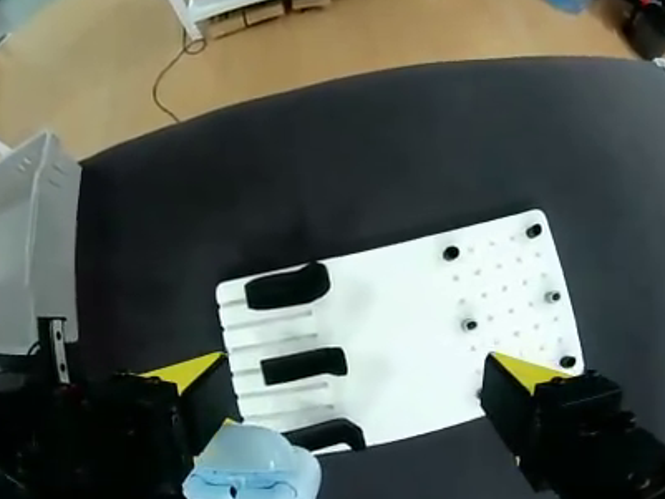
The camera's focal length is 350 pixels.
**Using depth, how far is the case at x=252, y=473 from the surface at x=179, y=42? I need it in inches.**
They're about 72.1 inches apart.

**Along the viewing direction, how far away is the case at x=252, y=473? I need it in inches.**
The camera is 3.7 inches from the case at x=252, y=473.

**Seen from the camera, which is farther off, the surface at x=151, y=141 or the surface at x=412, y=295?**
The surface at x=151, y=141 is the farther one.

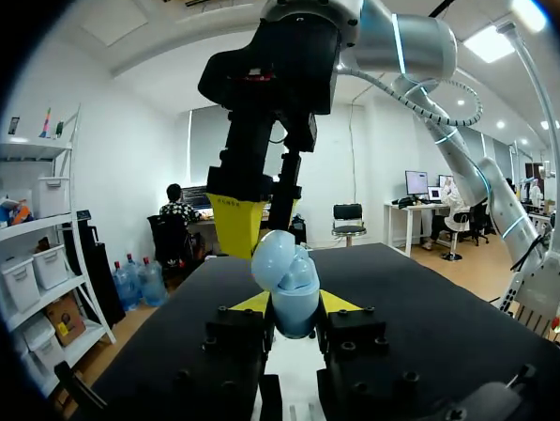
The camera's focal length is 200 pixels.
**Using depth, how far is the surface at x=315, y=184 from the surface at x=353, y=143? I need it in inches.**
They're about 35.9 inches apart.

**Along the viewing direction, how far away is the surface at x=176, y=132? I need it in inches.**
The camera is 112.5 inches from the surface at x=176, y=132.

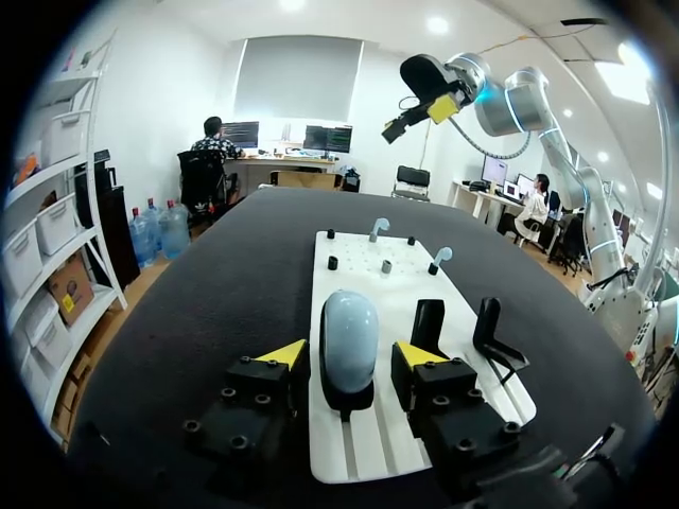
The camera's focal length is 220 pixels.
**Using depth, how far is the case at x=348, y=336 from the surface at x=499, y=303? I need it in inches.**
They're about 5.4 inches apart.

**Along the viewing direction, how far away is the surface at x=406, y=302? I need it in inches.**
The camera is 8.1 inches from the surface at x=406, y=302.

